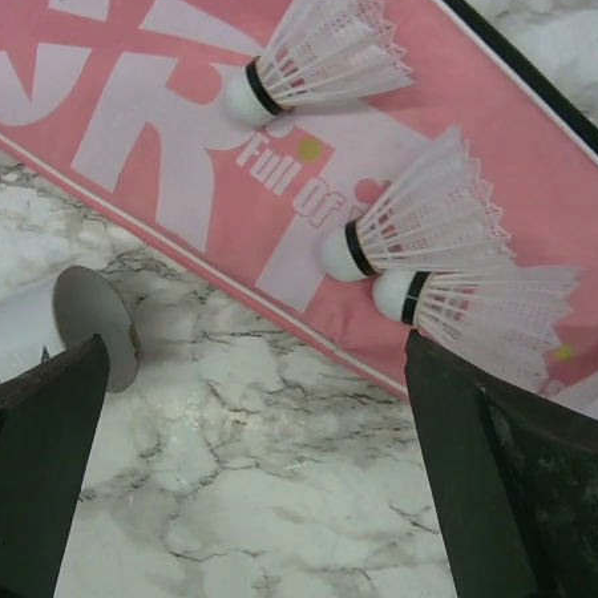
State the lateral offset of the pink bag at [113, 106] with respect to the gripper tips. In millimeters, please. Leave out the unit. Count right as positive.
-75

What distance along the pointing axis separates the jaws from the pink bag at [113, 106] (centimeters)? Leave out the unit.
15.6

